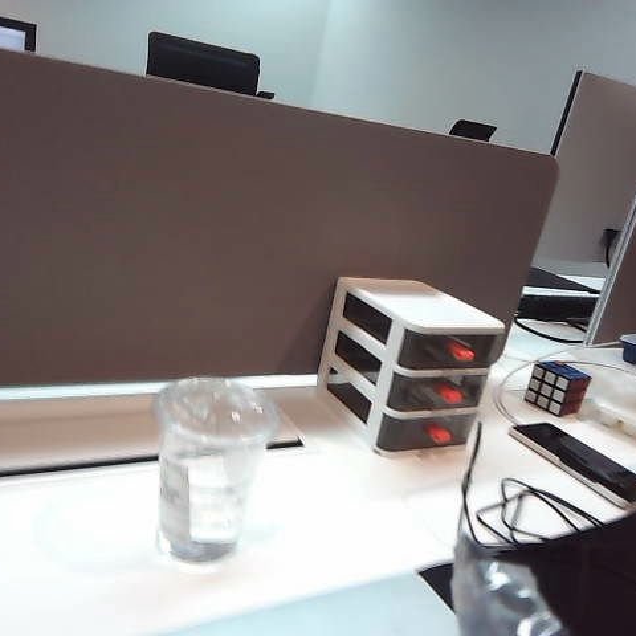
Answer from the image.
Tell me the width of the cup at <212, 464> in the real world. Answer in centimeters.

7.1 cm

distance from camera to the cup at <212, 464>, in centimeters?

41.9 cm

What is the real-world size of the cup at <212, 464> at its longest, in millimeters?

138 mm

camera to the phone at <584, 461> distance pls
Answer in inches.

28.1 in

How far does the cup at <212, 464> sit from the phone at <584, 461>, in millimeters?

508 mm

